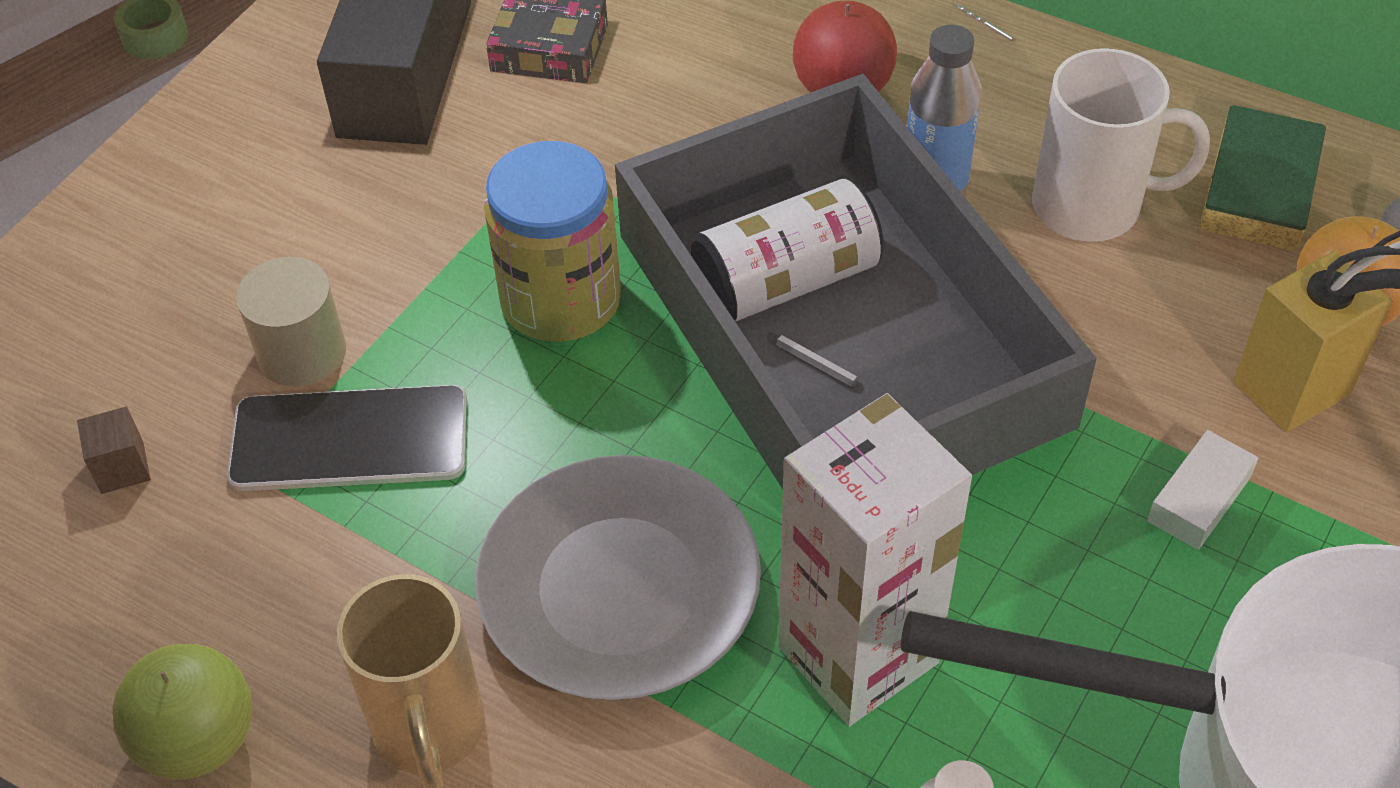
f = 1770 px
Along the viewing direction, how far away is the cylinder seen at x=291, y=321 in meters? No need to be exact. 1.17 m.
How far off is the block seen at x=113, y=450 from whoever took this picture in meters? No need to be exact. 1.14 m.
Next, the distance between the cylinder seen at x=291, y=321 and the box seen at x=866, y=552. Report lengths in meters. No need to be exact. 0.47 m.
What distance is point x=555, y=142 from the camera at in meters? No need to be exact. 1.19 m.
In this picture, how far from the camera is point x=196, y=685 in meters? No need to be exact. 1.00 m.
